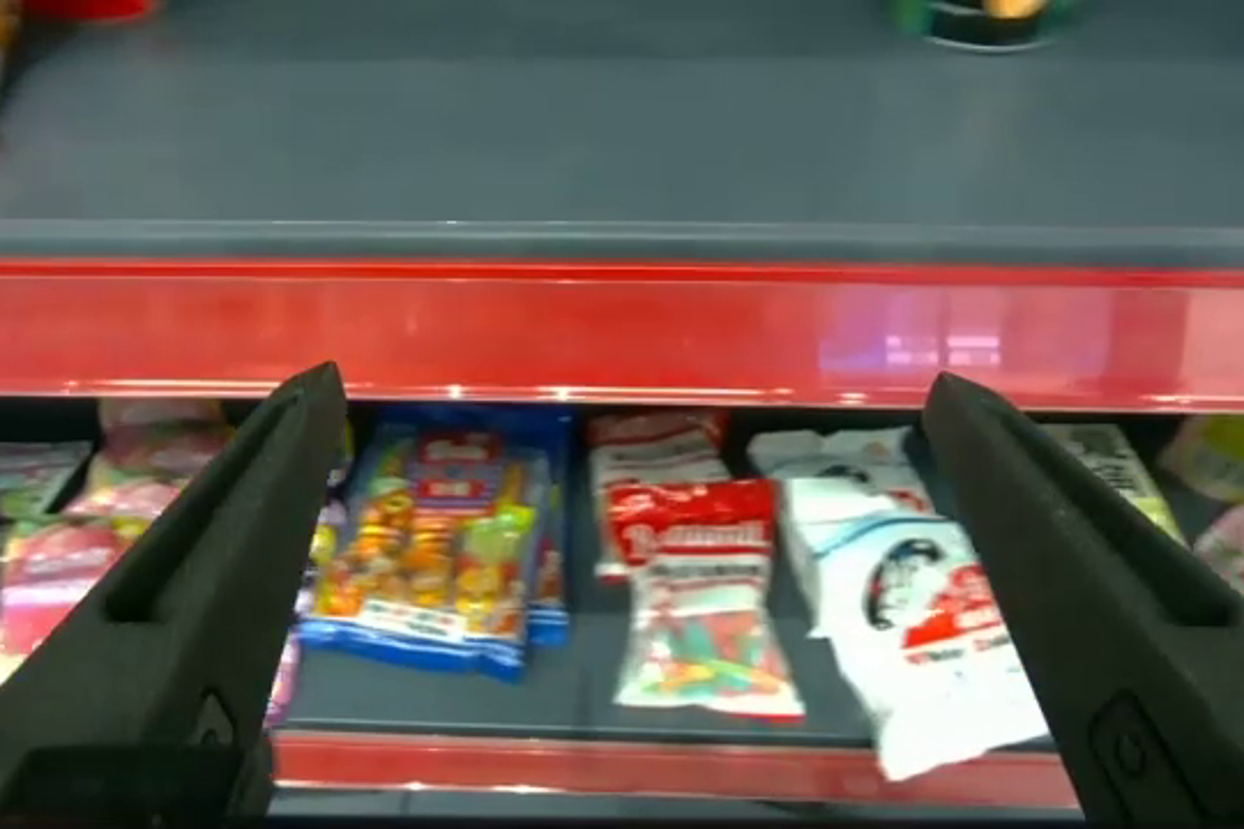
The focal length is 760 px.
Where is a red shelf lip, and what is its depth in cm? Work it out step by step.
Location: (597, 332)
Edges: (584, 398), (586, 262)
Apparent span = sqrt((586 - 584)^2 + (398 - 262)^2) = 136 px
True span: about 3.5 cm
Distance from the camera = focal length * true span / apparent span = 760 * 3.5 / 136 = 19.6 cm
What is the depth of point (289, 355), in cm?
20.0
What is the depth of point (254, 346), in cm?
20.0
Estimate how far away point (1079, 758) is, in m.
0.087
